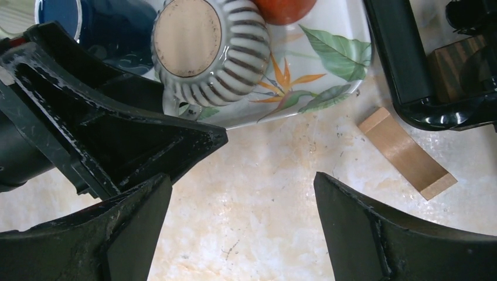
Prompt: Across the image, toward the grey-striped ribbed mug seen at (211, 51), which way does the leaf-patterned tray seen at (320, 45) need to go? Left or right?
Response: left

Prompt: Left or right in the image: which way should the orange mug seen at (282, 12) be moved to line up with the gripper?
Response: left

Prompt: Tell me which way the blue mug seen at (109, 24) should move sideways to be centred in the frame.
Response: right

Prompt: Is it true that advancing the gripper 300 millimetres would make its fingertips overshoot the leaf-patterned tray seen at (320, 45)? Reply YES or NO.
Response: YES.

